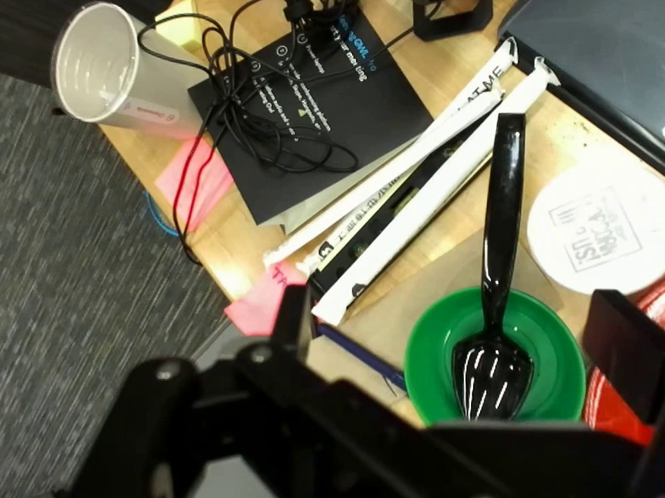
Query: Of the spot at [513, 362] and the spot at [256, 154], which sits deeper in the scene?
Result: spot at [256, 154]
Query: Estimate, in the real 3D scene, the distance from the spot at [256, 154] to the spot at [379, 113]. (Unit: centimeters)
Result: 10.9
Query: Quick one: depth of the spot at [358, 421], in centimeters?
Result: 8.5
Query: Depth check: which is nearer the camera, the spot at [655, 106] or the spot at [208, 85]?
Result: spot at [655, 106]
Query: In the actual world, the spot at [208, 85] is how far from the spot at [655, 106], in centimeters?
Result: 35.3
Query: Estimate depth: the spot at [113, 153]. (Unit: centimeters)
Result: 188.4
